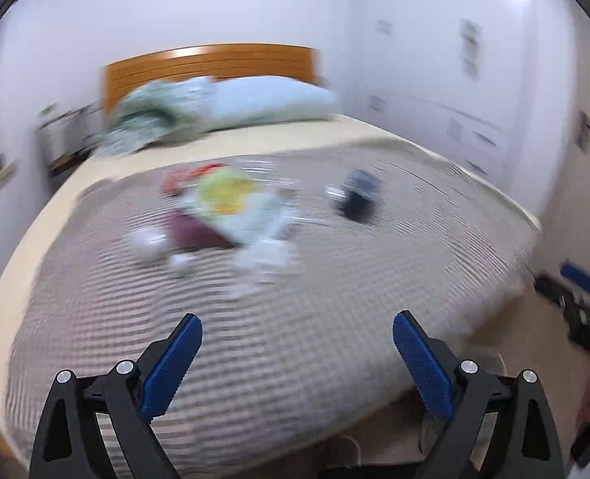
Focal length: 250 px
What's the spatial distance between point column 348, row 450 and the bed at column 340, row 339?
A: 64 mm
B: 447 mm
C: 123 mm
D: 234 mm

B

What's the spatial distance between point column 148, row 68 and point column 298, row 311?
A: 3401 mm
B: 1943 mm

B

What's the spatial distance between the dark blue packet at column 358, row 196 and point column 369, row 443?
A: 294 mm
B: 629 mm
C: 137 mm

B

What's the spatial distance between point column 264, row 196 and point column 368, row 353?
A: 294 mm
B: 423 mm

A

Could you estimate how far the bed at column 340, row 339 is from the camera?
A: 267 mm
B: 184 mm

A

